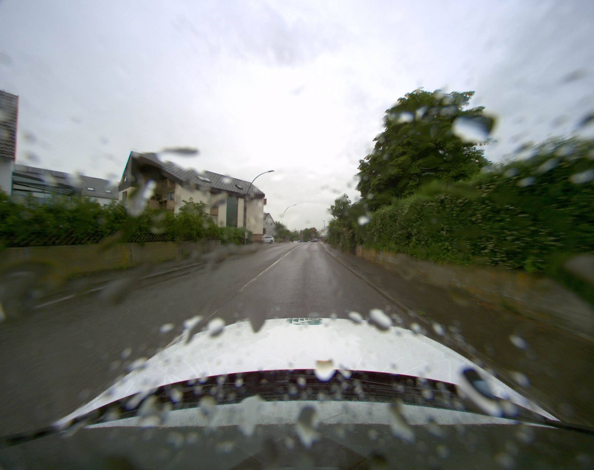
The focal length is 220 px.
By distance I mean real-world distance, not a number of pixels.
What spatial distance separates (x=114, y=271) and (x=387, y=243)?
11294 mm

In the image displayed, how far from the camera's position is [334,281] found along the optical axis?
7.47m

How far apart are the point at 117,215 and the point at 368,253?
12.5 m

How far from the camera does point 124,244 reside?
30.9 feet

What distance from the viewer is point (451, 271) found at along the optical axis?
5.82m

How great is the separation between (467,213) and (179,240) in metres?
14.0

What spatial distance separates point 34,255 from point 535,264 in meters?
11.7

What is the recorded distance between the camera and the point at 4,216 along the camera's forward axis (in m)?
6.22

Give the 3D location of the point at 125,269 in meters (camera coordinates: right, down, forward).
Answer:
(-7.14, 1.43, 9.03)

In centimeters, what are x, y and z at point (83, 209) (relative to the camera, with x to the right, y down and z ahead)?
(-787, -86, 803)

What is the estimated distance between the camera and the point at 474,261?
16.2 feet

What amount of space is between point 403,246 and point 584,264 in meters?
5.40

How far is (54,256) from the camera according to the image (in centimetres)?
678

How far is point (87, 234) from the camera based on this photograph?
7906 mm

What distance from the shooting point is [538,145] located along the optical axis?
3.47 metres

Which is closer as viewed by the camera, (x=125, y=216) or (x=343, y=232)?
(x=125, y=216)

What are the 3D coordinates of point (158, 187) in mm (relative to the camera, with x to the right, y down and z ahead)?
(-18142, -5729, 28185)

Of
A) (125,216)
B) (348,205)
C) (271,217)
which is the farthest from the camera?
(271,217)

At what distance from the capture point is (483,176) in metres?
4.58

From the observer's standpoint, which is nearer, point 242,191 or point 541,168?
point 541,168

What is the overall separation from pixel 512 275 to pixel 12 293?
37.0 ft

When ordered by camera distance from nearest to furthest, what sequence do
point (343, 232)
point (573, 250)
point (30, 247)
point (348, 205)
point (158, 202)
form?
point (573, 250) < point (30, 247) < point (348, 205) < point (343, 232) < point (158, 202)

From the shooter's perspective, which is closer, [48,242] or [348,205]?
[48,242]
